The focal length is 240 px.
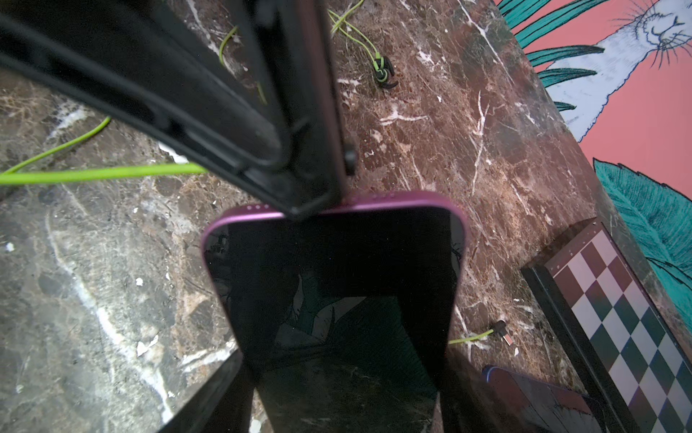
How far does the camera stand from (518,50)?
42.8cm

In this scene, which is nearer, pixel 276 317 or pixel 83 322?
pixel 276 317

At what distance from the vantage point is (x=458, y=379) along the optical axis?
0.075 metres

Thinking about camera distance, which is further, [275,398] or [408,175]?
[408,175]

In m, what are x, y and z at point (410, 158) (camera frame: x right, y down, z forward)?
(0.076, -0.068, 0.274)

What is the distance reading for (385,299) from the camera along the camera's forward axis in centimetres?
6.9

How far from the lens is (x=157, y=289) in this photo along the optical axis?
0.166 m

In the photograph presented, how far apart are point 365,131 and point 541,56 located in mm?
433

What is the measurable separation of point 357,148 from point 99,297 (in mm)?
230

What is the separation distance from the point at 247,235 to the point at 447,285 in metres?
0.054

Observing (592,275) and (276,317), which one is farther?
(592,275)

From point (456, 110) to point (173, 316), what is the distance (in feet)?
1.213

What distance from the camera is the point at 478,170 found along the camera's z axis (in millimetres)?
306

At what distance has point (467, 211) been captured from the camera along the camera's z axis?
28.0 cm

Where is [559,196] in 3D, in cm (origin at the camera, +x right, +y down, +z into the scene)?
(31.0, -3.4, 34.6)

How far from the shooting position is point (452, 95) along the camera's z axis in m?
0.331

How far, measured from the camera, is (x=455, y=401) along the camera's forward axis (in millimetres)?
77

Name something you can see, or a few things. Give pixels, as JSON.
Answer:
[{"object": "purple-edged phone", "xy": [337, 270]}]
